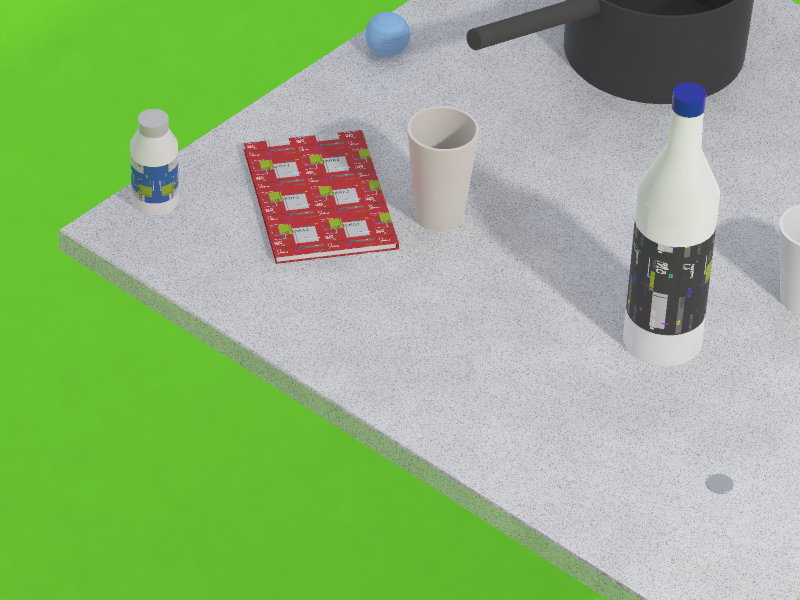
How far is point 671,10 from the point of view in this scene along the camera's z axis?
11.653 ft

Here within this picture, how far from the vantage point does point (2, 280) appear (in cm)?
419.0

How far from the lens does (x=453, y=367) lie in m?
3.122

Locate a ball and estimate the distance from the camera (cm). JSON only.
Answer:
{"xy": [387, 34], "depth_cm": 344.9}

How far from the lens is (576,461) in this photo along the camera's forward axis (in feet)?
9.944

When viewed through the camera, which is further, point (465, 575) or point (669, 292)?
point (465, 575)

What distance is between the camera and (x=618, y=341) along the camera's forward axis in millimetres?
3156

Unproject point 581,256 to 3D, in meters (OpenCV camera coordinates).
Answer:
(0.180, -0.043, 3.248)

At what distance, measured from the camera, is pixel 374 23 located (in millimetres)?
3456

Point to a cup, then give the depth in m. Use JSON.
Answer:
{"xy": [441, 165], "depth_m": 3.203}

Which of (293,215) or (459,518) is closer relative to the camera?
(293,215)

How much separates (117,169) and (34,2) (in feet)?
1.290

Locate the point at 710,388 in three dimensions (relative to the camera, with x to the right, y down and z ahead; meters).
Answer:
(0.294, 0.084, 3.110)

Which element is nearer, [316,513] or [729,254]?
[729,254]

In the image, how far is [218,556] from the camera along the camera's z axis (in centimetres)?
383.6

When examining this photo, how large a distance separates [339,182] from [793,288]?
1.555 ft

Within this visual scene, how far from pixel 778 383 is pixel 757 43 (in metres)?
0.535

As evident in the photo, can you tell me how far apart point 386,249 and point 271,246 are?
0.114m

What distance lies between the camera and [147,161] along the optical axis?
10.603 feet
